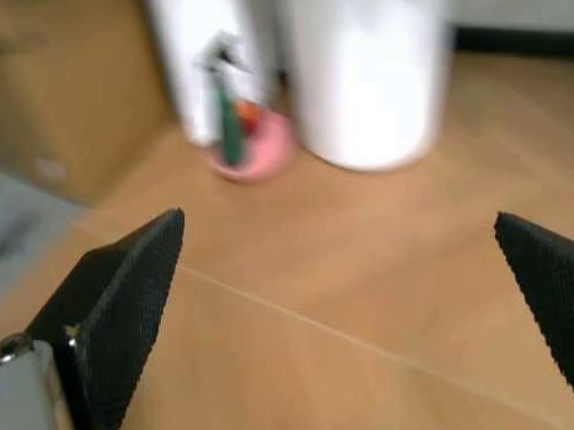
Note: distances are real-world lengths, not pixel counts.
The estimated distance from the spot at <11, 213> to the spot at <495, 103> is 123.1 cm.
The depth at the spot at <288, 343> is 61.8 cm.
The estimated depth of the spot at <227, 309> from the camera is 68.0 cm.
Seen from the camera, the spot at <495, 103> lies at a depth of 90.0 cm.
